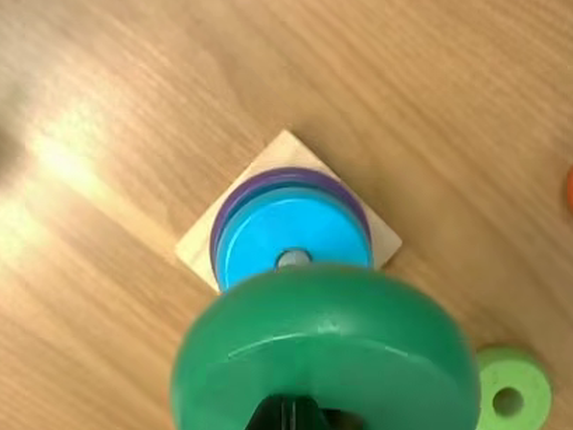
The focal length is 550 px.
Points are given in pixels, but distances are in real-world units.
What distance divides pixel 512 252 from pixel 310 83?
14.5cm

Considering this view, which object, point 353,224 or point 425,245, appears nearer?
point 353,224

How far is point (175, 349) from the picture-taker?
295 mm

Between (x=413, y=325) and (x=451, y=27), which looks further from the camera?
(x=451, y=27)

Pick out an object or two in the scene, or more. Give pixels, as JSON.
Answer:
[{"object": "peg", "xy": [293, 259]}, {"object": "dark green ring", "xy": [408, 339]}]

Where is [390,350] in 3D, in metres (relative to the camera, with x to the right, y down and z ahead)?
(0.018, 0.024, 0.095)

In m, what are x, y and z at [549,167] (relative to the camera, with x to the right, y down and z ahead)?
(0.144, -0.026, 0.298)

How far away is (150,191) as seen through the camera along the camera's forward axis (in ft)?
0.94

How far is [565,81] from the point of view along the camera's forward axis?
294 mm

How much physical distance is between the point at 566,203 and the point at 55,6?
11.46 inches

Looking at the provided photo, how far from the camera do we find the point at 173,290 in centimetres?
29.3

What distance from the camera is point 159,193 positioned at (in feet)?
0.94

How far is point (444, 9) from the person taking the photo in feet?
0.94

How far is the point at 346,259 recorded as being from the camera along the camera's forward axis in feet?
0.73

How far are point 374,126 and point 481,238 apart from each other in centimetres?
8.6

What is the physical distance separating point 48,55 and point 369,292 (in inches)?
9.65

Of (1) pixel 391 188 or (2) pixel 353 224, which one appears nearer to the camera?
(2) pixel 353 224

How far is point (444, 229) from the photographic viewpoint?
298mm
